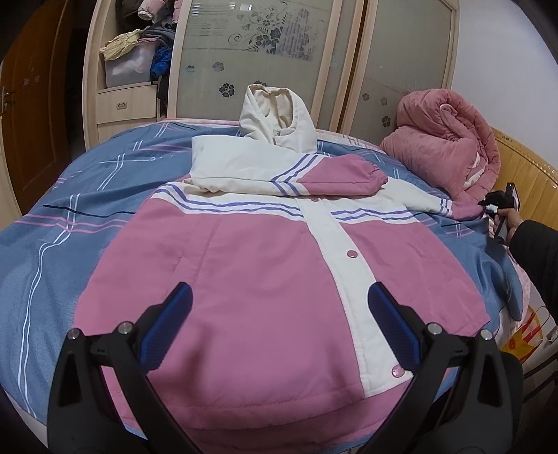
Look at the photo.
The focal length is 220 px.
Input: What distance separates the rolled pink quilt located at (443, 140) from the camera?
Output: 28.5 in
Input: How far away from the viewer does point (261, 368) sit?
Output: 5.3 in
Input: Could you check which is nearer to the camera, point (214, 84) or point (386, 146)?
Output: point (214, 84)
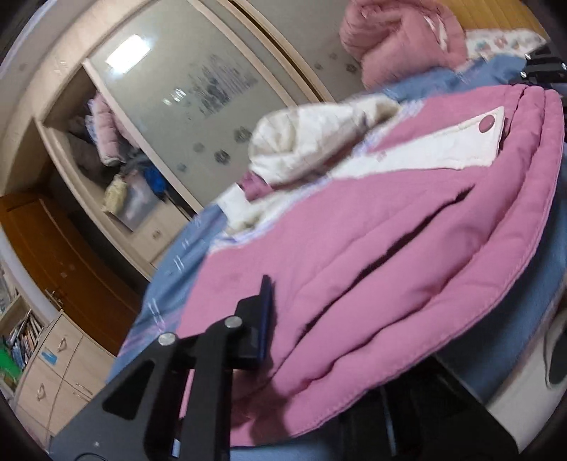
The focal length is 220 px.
Input: What distance separates the cream hood located at (305, 142) from the camera?
Output: 14.4 in
Input: How far away from the viewer does point (134, 86) sit?
Output: 33.7 in
Input: Could you check which is nearer to the camera, point (120, 334) or point (225, 144)?
Output: point (225, 144)
